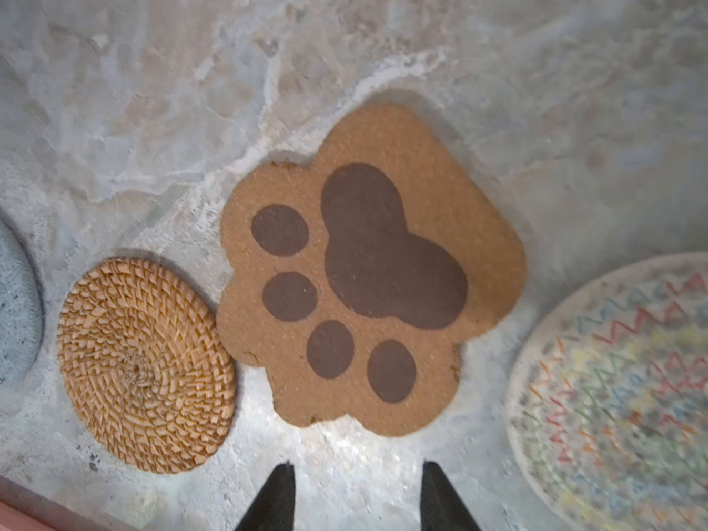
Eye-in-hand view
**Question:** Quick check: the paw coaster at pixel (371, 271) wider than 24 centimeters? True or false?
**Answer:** False.

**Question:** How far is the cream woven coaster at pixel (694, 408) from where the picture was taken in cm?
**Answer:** The camera is separated from the cream woven coaster at pixel (694, 408) by 12.4 centimeters.

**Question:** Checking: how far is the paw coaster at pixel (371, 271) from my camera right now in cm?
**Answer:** The paw coaster at pixel (371, 271) sits 14.4 centimeters from the camera.

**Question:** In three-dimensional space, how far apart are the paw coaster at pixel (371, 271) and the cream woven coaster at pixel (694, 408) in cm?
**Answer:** The segment joining the paw coaster at pixel (371, 271) and the cream woven coaster at pixel (694, 408) has a length of 12.3 centimeters.

